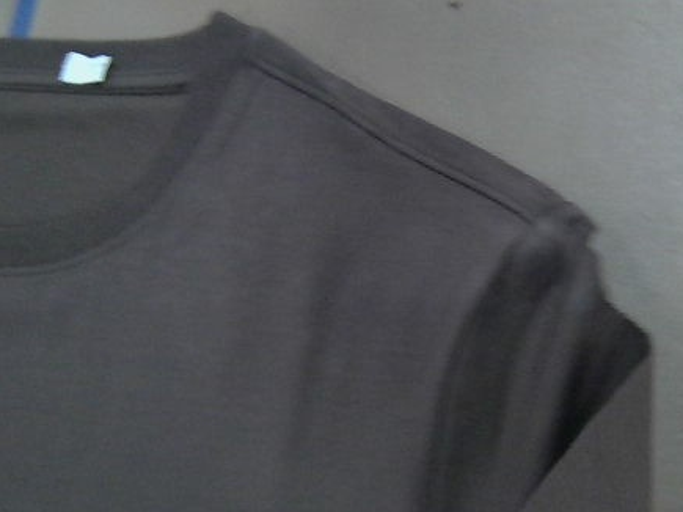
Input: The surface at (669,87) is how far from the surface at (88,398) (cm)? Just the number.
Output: 24.4
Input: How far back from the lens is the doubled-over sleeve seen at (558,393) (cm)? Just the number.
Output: 23.3
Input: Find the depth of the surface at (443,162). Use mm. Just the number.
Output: 268
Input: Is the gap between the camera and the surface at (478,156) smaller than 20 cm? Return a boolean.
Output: false
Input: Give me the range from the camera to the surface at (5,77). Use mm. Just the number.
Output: 325
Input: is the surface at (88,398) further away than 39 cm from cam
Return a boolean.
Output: false
